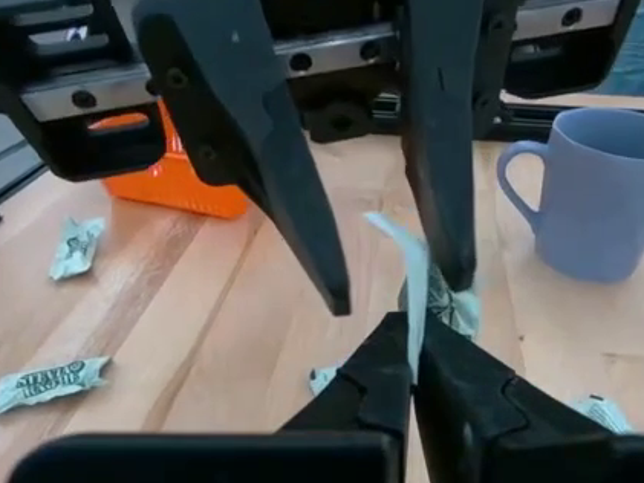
Can you estimate how far the spot at pixel (107,214) is from the spot at pixel (427,352)? In centimeters, please. A rough figure will do. Write numbers in words.
thirty-nine centimetres
What's the range from the camera to the spot at pixel (517,335)? In centimeters, please. A rough figure will do. Write numbers in words.
twenty-nine centimetres
please estimate depth for the spot at pixel (260,150)
In centimeters, please. A rough figure will do. Write numbers in words.
eleven centimetres
which is nearer, the spot at pixel (427,352) or the spot at pixel (11,427)
the spot at pixel (427,352)
